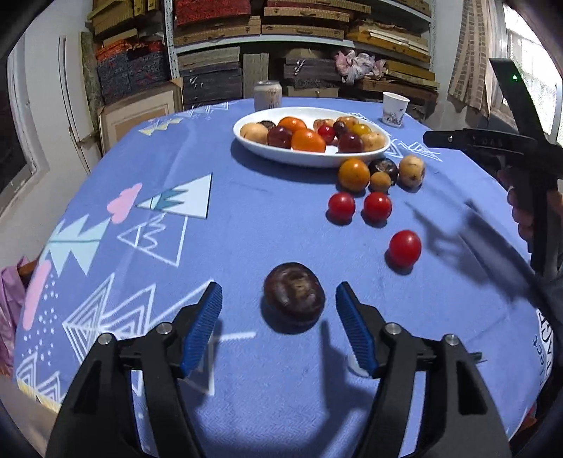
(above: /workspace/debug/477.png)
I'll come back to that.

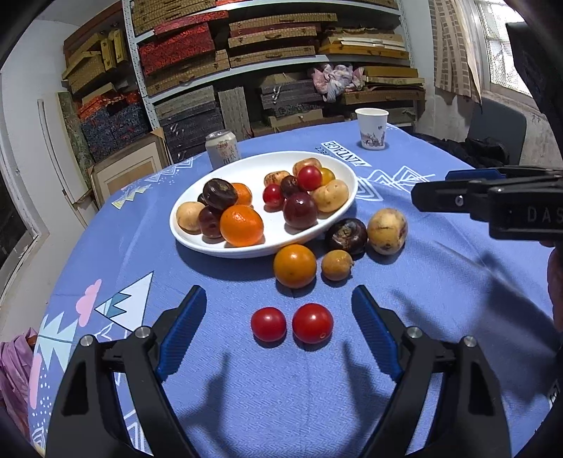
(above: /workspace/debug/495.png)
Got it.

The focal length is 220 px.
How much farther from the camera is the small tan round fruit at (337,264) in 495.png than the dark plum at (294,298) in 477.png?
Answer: 0.050 m.
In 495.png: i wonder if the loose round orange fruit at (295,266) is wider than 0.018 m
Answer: Yes.
